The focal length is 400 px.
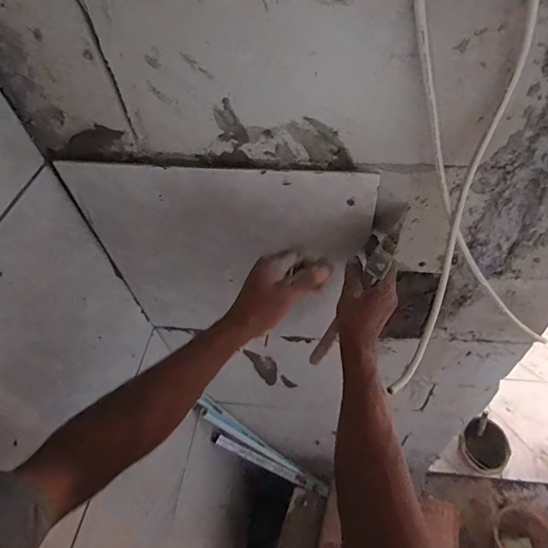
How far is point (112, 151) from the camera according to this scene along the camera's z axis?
51.6 cm

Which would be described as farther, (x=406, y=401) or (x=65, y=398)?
(x=406, y=401)

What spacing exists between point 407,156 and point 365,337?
8.45 inches

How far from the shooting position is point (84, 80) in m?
0.443

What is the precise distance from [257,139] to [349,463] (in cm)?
37.1

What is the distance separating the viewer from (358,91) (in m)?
0.399

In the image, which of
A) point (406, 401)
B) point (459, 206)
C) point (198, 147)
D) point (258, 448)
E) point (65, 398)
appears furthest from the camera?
point (258, 448)

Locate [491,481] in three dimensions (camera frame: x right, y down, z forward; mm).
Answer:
(1050, 998, 1905)

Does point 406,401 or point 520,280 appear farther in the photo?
point 406,401

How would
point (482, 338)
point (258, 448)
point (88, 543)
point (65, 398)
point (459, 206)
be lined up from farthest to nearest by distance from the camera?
point (258, 448) > point (482, 338) > point (88, 543) > point (65, 398) > point (459, 206)

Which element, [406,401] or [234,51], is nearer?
[234,51]

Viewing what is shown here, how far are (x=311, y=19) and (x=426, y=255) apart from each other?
356mm

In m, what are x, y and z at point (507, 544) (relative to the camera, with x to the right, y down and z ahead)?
(1.045, 1.207, 1.771)

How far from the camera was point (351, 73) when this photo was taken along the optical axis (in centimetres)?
38.7

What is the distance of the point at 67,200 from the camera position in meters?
0.561

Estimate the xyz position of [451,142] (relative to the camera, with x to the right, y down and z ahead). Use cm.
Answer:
(19.3, -14.3, 42.2)

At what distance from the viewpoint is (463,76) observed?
1.209 feet

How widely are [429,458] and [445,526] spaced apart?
0.235m

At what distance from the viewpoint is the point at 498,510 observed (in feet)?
5.918

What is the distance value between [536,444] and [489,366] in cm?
161.6

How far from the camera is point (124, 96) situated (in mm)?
445

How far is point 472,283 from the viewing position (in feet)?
1.990

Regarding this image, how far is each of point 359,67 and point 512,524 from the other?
7.104 feet
